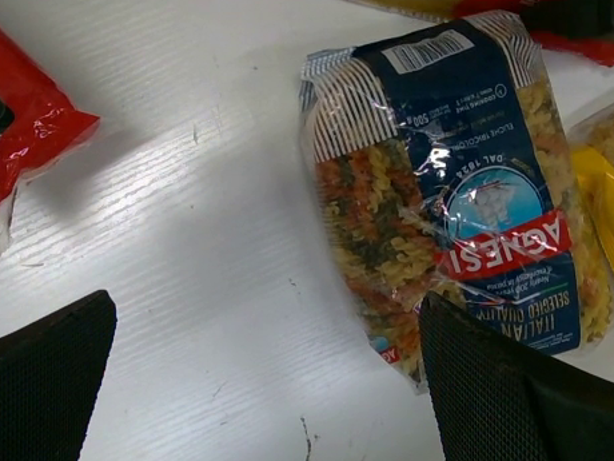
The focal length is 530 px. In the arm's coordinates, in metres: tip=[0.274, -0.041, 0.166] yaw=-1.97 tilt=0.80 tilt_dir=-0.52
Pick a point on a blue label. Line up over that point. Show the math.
Blue label: pixel (502, 233)
Going straight down, the gripper lands at: (240, 246)
Offset right in the image ≈ 0.125 m
Offset up in the image ≈ 0.013 m
Image right, in the arm's axes = (cos(yaw), sin(yaw)) = (cos(-1.97), sin(-1.97)) = (-0.389, -0.921)
Image up, in the arm's axes = (-sin(yaw), cos(yaw)) = (0.921, -0.389)
Move = offset right × image right + offset up × image up = 0.125 × (-0.389, -0.921) + 0.013 × (0.921, -0.389) = (-0.037, -0.120) m
New position = tip + move = (0.274, -0.041) + (-0.037, -0.120) = (0.237, -0.161) m
Distance to move = √((-0.037)² + (-0.120)²) = 0.126 m
Lined up to begin with (within 0.02 m)? 0.126 ≥ 0.02, so no
